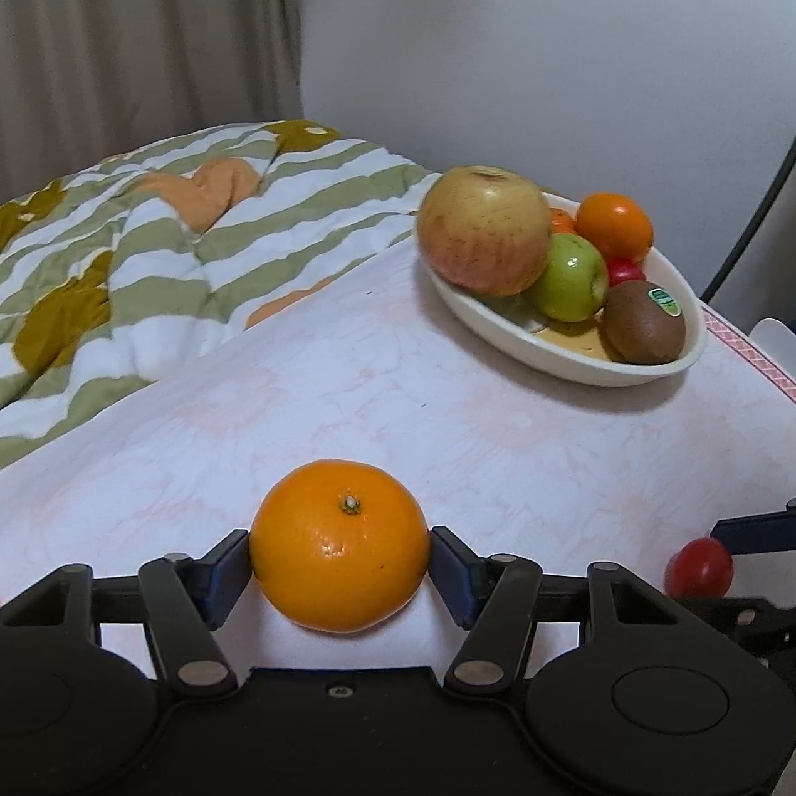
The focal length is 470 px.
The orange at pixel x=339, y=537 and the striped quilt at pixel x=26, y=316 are 24 inches apart.
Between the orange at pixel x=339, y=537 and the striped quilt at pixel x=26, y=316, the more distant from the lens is the striped quilt.
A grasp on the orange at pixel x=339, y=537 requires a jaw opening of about 2 inches.
